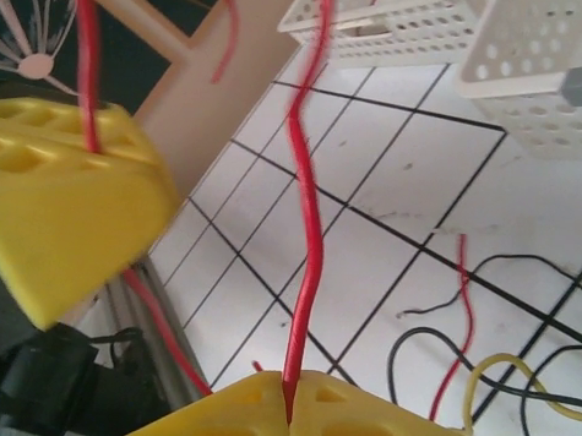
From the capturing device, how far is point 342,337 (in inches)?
13.55

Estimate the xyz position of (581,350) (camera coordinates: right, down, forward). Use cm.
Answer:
(13.9, 6.4, 23.2)

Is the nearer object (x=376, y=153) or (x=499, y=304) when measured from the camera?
(x=499, y=304)

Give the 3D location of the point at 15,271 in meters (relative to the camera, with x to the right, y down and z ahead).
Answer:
(-0.056, 0.011, 0.096)

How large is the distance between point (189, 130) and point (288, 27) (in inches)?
10.86

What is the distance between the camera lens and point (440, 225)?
1.093ft

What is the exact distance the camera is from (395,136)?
0.42 meters

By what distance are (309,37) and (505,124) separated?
0.29m

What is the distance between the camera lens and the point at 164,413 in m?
0.45

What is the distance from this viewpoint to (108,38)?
641 millimetres

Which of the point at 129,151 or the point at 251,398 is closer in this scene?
the point at 251,398

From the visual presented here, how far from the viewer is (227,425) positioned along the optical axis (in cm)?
7.0

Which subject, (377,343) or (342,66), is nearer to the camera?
(377,343)

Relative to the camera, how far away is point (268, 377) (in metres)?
0.09

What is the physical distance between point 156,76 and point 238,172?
20.5 cm

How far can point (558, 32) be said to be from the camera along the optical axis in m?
0.32

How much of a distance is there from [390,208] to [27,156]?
0.31 meters
